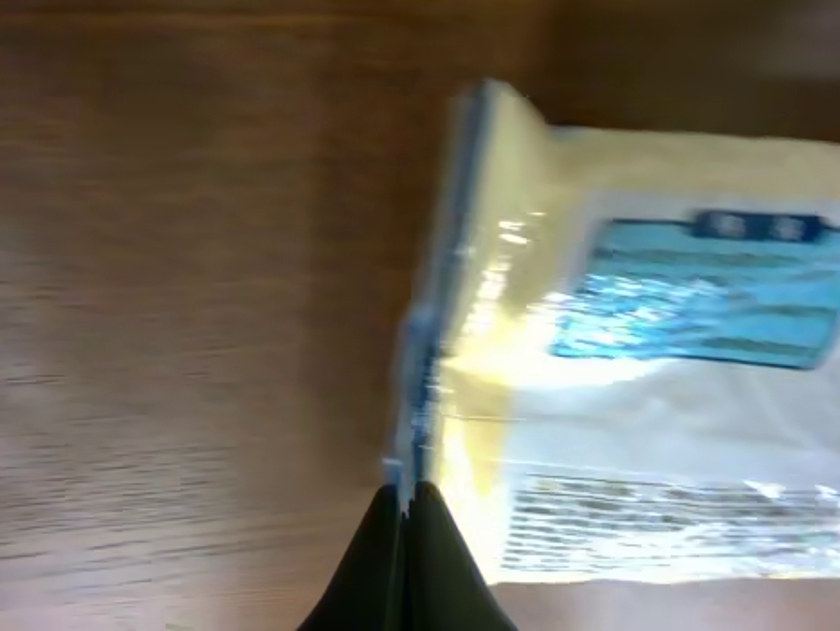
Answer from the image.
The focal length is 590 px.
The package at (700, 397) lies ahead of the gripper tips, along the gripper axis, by 3 cm.
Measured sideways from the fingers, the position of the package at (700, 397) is 6 cm to the right.
